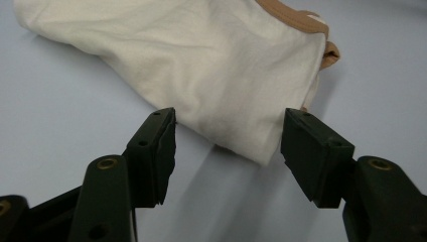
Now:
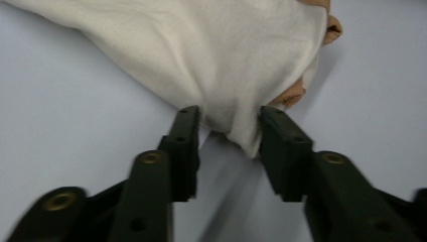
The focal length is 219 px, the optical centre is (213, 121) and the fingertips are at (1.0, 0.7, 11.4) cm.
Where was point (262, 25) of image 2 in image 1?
[266, 52]
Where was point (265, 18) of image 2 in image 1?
[271, 46]
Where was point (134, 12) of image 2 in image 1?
[150, 39]
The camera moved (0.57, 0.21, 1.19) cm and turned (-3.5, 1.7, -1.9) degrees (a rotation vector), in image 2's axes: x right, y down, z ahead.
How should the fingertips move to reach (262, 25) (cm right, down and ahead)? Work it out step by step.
Match in image 1: (266, 52)
Lens distortion: small, but the parallax is too slight for a reliable depth
Estimated depth: about 11.2 cm
Right of the camera = (x - centre x) * depth / focal length = (262 - 213) * 11.2 / 219 = 2.5 cm
Down from the camera = (y - centre y) * depth / focal length = (25 - 121) * 11.2 / 219 = -4.9 cm
From the fingertips = (right, down, depth) - fingertips = (2.5, -4.9, 11.2) - (1.0, 0.7, 11.4) = (1.5, -5.6, -0.2) cm
Between the fingers? no
